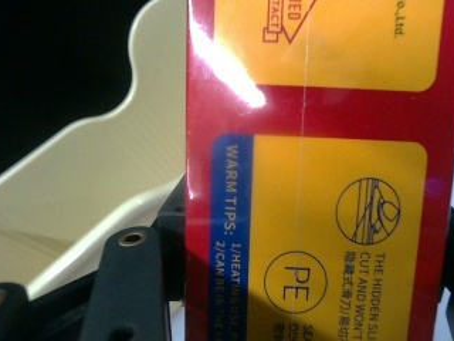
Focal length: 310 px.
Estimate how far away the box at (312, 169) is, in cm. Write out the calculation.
Real size ≈ 5.8 cm
Endpoints: (186, 166), (453, 174)
Size in the image = √((453 - 186)² + (174 - 166)²) = 267 px
Distance = focal length × real size / size in the image = 310 × 5.8 / 267 = 6.7 cm
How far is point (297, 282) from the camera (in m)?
0.071
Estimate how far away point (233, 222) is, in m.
0.070
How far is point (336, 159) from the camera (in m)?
0.066
